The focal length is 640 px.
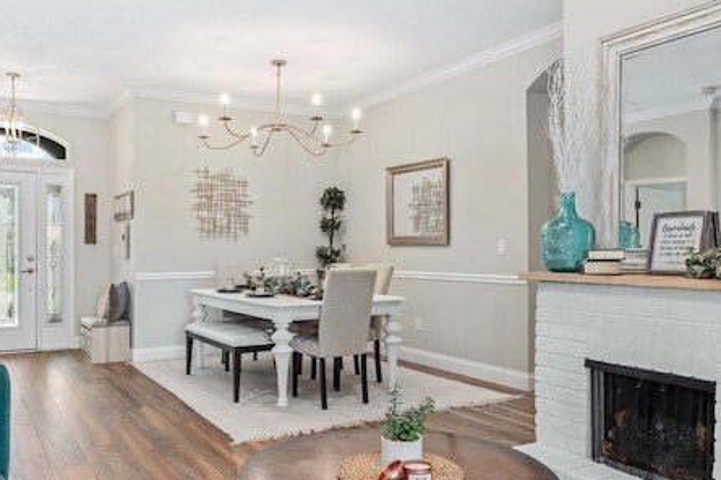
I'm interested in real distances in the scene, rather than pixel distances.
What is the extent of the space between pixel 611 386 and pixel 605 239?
76cm

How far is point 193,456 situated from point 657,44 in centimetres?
314

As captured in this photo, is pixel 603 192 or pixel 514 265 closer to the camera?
pixel 603 192

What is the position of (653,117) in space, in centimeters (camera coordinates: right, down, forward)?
(140, -58, 319)

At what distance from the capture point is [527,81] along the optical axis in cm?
496

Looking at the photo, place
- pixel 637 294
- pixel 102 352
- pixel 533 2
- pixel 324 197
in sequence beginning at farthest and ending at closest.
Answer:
pixel 324 197 > pixel 102 352 > pixel 533 2 > pixel 637 294

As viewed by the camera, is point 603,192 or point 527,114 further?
point 527,114

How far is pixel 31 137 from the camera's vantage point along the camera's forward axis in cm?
679

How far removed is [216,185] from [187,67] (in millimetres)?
1425

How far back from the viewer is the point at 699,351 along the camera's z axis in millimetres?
2685

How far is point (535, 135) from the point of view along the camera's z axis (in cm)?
505

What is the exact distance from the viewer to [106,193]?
23.3ft

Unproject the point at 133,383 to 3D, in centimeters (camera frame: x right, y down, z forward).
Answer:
(-189, 119, 516)

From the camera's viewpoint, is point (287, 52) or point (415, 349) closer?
point (287, 52)

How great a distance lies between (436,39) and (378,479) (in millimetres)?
3824

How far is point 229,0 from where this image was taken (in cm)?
400

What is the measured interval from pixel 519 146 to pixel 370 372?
229cm

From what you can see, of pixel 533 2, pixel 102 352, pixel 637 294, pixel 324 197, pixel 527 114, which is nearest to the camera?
pixel 637 294

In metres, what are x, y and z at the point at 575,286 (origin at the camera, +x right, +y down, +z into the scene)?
(1.06, 0.23, 3.23)

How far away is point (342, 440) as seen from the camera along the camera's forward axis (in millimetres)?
2235

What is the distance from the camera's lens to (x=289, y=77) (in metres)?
5.81

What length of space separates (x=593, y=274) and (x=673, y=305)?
0.40m

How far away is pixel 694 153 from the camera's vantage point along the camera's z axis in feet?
10.0
